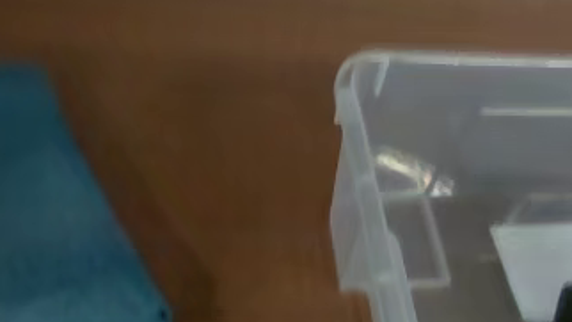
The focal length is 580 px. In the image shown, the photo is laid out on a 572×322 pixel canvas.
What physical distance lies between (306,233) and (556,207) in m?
0.20

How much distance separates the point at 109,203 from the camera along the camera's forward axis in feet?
1.34

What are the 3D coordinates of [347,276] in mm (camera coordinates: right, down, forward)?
(39, 73, 378)

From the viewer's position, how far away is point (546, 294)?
1.325 feet

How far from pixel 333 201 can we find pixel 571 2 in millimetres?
400

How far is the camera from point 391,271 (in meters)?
0.25

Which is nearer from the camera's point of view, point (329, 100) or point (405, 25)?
point (329, 100)

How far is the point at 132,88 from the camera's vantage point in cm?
47.3

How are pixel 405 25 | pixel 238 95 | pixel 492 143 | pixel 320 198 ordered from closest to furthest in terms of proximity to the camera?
pixel 492 143 → pixel 320 198 → pixel 238 95 → pixel 405 25

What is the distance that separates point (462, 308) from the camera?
1.290 ft

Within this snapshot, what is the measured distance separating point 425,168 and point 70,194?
0.781 feet

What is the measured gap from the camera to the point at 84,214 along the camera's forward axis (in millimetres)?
346

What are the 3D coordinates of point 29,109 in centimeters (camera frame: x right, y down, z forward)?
(-17.3, -3.5, 38.3)

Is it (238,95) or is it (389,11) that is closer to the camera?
(238,95)

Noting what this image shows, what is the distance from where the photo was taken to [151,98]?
0.47 meters

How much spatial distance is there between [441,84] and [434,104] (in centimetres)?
1.7

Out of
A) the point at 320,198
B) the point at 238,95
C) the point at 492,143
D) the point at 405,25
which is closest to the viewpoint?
the point at 492,143

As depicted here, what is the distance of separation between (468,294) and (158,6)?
36.7cm

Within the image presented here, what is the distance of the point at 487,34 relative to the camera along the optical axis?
1.863 feet

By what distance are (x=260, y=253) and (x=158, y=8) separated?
0.879 feet

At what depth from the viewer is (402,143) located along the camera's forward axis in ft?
1.27

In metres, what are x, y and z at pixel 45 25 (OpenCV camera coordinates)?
(-0.215, -0.121, 0.504)

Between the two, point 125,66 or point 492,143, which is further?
point 125,66
